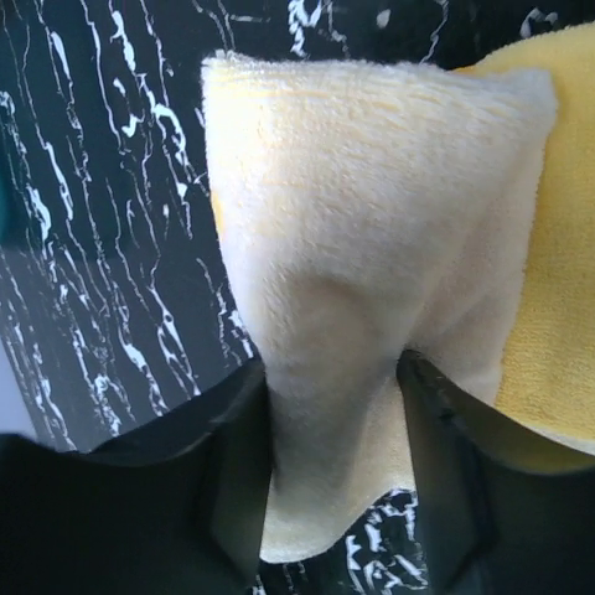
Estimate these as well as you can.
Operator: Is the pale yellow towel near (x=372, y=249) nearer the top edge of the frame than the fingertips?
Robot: yes
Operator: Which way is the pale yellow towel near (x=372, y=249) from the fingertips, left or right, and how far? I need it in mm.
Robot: right by 7 mm
